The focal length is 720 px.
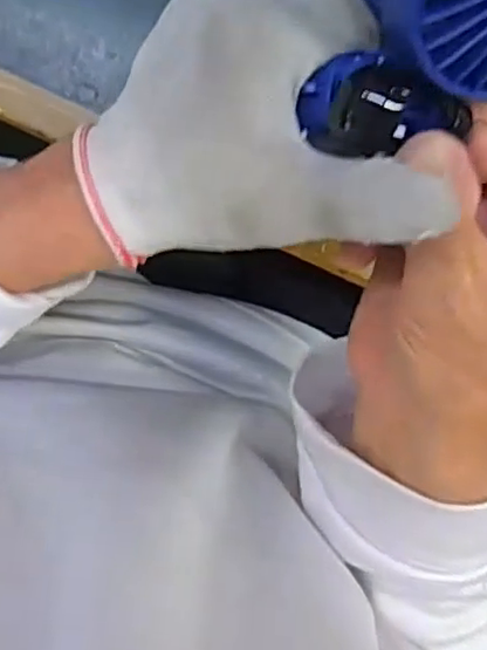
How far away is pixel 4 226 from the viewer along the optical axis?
24.7 centimetres

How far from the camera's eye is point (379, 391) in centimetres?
26.9

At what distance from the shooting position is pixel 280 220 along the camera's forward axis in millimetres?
222

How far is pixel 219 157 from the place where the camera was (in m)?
0.21

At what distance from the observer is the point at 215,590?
0.880 feet

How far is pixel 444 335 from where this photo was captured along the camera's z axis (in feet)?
0.74

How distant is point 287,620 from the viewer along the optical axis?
284 millimetres

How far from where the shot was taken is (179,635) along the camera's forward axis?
0.793ft

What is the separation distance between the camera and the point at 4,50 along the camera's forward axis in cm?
31.2
